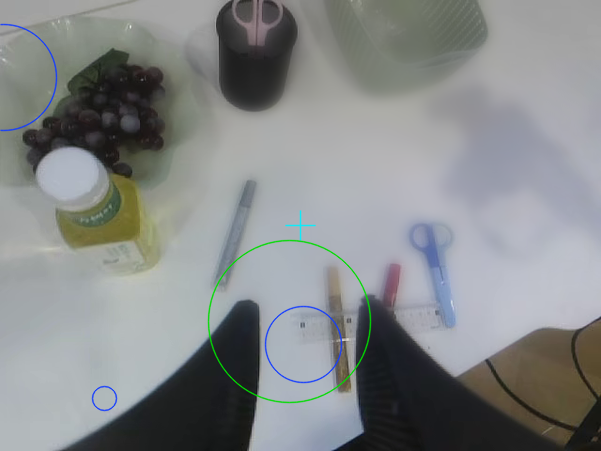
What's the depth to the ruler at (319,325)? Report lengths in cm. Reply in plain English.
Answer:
That's 48.9 cm.
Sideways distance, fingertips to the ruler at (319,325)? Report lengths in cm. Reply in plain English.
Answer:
Best guess: 1.5 cm right.
